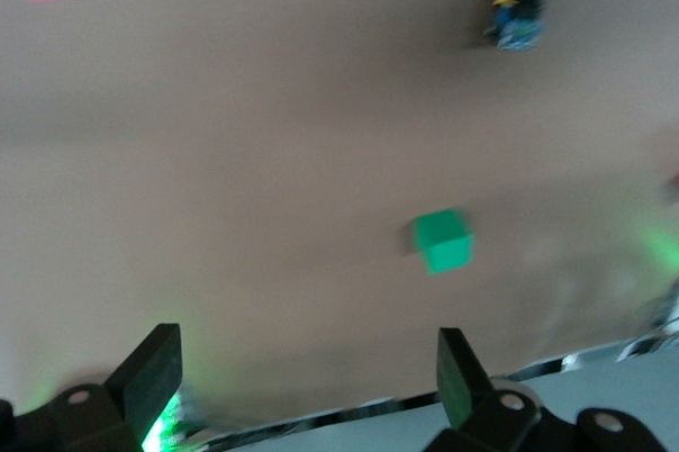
Prompt: On which side, left or right, of the fingers is the green cube near (442, 235)?
Response: right

Prompt: How far in front of the end effector tip, along its axis, is the green cube near (442, 235) (cm)? Leave out the unit.
Response: 34.0

